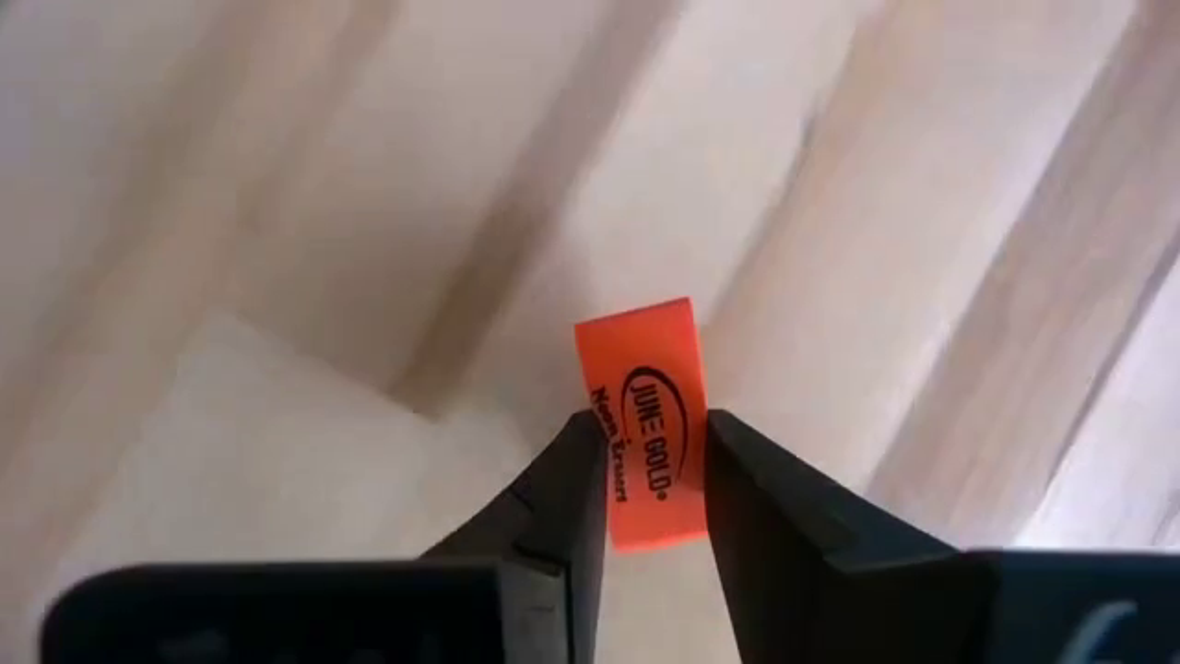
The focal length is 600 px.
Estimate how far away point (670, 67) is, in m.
0.117
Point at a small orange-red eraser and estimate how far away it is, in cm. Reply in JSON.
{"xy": [644, 423], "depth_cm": 9.8}
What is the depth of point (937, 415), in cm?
13.6
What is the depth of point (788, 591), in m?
0.066
